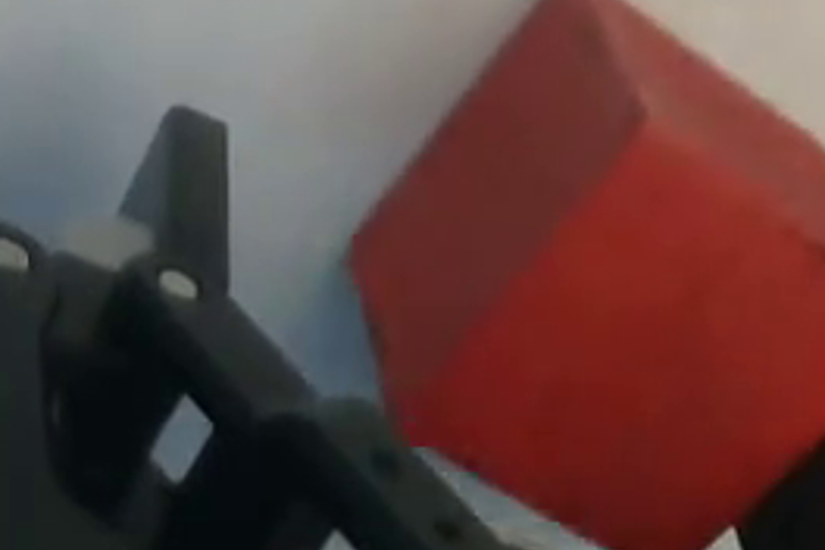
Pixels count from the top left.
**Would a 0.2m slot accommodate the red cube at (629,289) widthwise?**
Yep

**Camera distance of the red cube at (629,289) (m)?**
0.222

